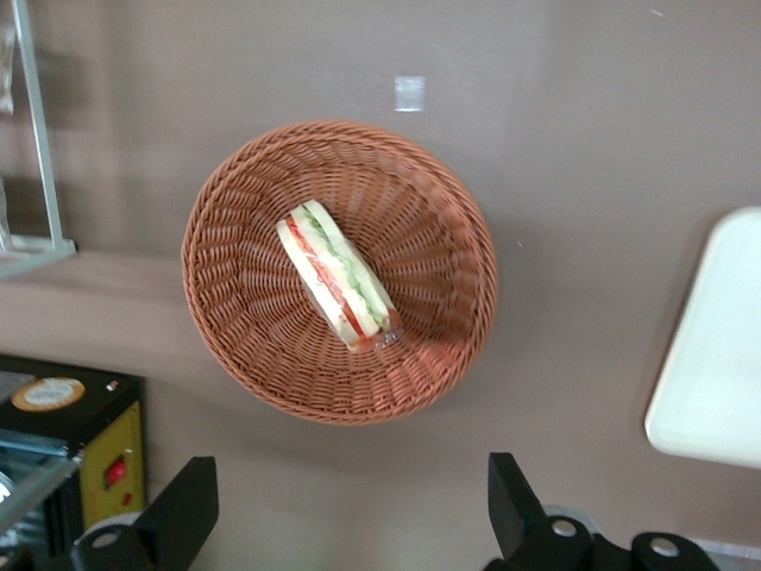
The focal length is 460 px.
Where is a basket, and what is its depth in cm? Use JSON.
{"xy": [238, 345], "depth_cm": 47.6}
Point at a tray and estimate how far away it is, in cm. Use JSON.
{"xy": [714, 357], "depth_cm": 47.1}
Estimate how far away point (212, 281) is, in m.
0.46
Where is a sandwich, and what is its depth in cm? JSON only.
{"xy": [340, 292], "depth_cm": 37.6}
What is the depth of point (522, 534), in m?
0.11
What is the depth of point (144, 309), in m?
0.52
